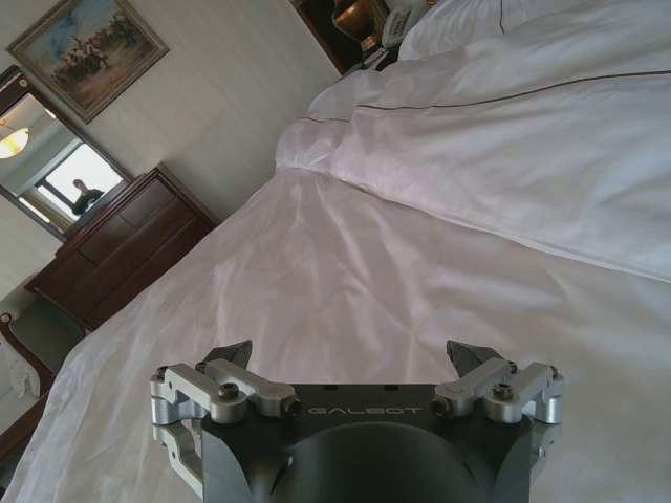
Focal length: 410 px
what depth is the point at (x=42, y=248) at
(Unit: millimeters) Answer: Its depth is about 2975 millimeters.
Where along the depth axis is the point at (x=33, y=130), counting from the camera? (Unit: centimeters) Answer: Estimated at 273.0 centimeters.
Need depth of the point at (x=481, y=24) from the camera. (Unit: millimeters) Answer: Roughly 1101 millimeters.
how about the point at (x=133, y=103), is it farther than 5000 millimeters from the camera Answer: No.
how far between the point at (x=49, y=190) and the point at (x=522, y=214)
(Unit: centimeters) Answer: Close to 330.8 centimeters.
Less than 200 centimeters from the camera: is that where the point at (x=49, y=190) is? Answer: No.
